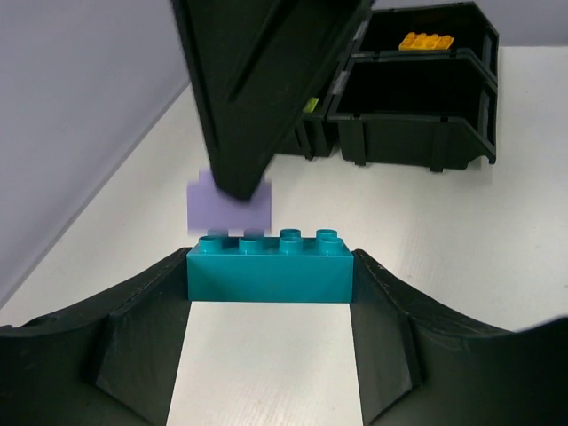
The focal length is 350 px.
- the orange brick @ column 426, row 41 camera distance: 0.47 m.
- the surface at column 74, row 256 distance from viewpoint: 0.48 m.
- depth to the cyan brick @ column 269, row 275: 0.13 m.
